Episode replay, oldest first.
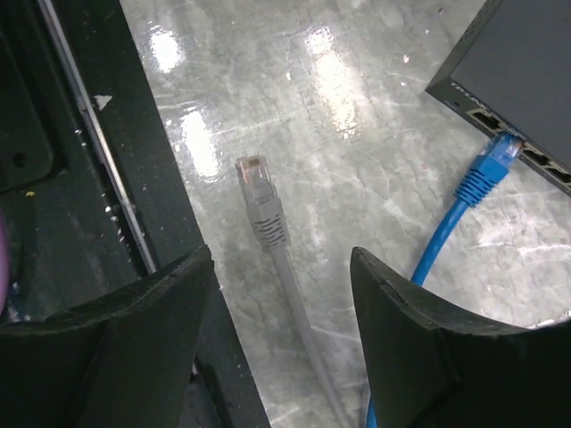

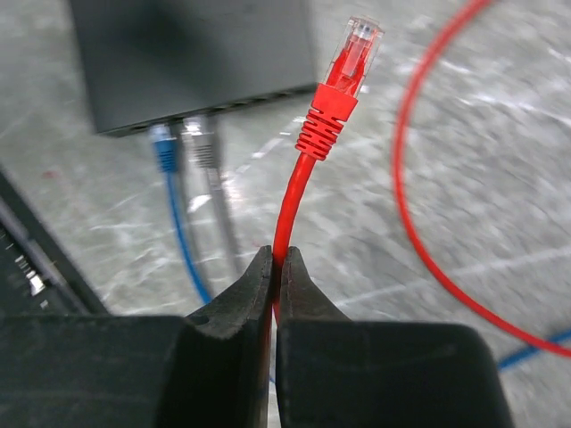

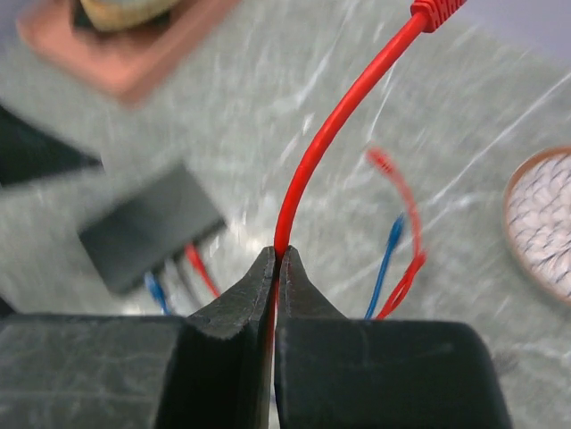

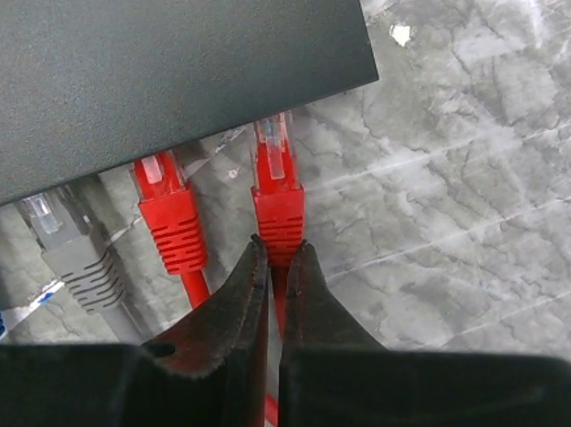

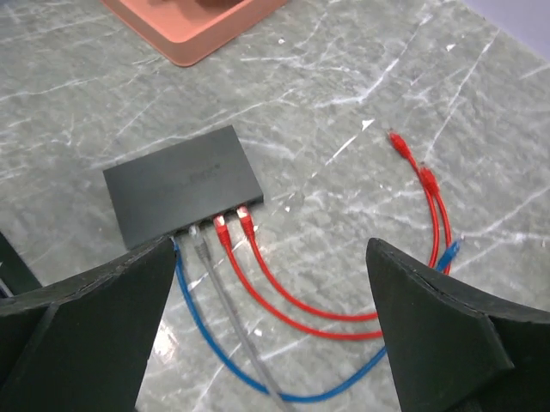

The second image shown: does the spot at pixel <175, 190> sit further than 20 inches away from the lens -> no
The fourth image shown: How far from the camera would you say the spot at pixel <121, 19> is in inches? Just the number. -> 4.1
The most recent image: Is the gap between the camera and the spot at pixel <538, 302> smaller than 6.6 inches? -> no
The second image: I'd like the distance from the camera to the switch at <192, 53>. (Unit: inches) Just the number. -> 8.8
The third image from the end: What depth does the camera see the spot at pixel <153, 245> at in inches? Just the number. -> 16.7
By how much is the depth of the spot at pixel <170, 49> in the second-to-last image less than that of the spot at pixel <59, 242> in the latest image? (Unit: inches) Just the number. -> 10.7
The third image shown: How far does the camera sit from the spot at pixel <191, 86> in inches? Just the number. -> 20.8
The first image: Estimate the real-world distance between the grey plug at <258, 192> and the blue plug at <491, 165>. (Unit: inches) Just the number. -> 4.2
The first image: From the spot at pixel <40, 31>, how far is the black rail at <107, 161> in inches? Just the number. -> 2.4
